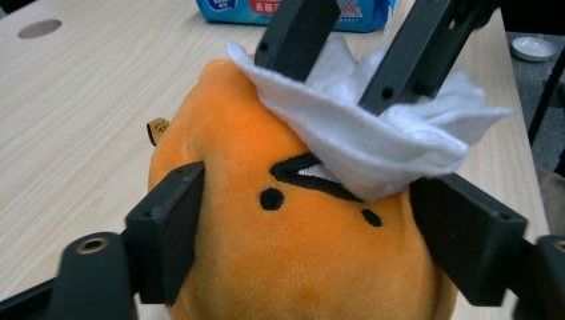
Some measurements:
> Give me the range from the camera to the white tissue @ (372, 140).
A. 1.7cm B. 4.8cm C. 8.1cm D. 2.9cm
C.
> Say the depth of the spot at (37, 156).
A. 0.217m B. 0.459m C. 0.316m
A.
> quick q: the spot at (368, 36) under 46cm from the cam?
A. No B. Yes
B.
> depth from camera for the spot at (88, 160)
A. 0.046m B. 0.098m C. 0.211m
C.
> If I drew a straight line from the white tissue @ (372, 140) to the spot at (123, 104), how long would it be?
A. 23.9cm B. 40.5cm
A.
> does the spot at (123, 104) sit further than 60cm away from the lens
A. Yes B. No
B.
